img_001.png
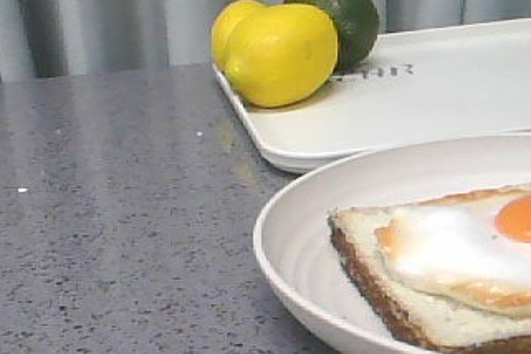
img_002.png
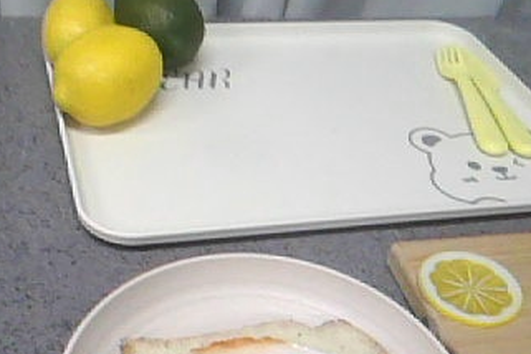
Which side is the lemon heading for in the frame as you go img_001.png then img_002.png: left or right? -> right
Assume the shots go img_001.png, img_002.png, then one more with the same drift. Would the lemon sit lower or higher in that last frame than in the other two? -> lower
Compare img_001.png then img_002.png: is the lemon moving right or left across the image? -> right
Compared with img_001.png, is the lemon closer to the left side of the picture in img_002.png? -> no
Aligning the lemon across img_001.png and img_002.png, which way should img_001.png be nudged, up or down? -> down
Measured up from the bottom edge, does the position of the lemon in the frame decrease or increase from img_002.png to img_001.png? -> increase
